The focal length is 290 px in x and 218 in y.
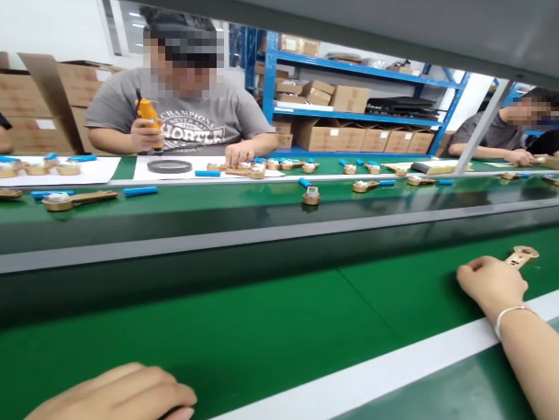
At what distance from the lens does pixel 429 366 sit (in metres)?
0.274

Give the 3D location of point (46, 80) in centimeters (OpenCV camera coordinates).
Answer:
(-125.2, -93.0, 177.3)

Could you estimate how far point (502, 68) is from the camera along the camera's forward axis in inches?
32.57

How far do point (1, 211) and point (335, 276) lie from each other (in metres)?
0.684

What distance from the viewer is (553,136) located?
1931 mm

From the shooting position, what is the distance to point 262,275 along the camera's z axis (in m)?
0.449

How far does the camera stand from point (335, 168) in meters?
1.032

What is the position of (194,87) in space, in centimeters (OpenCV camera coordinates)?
(-27.2, -52.9, 100.3)

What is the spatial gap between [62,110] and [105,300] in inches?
82.94

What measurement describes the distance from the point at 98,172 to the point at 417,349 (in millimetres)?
866

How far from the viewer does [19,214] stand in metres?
0.642

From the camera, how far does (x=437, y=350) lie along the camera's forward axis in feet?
0.961

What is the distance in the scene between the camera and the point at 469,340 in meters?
0.307

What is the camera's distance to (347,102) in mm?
2407

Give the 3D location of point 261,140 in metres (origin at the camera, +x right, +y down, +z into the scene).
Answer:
(-0.060, -0.328, 1.052)
